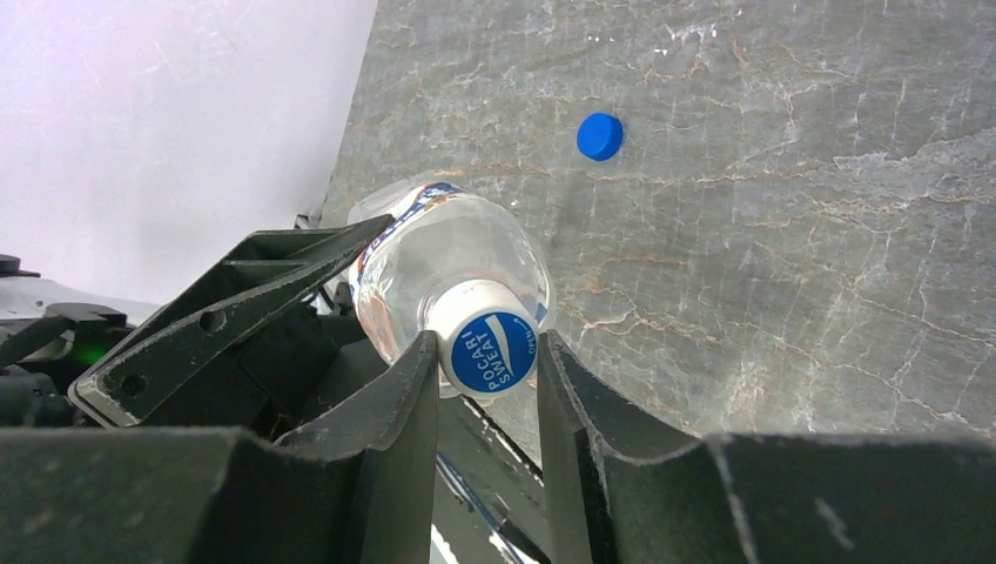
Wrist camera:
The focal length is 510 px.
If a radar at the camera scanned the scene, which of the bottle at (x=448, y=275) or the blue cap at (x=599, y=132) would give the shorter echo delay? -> The bottle
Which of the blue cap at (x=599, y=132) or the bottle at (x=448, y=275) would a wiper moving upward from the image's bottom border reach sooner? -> The bottle
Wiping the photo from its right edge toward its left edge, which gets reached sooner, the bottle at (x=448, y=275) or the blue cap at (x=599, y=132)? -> The blue cap
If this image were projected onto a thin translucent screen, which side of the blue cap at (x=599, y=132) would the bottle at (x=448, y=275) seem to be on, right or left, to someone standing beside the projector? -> Left
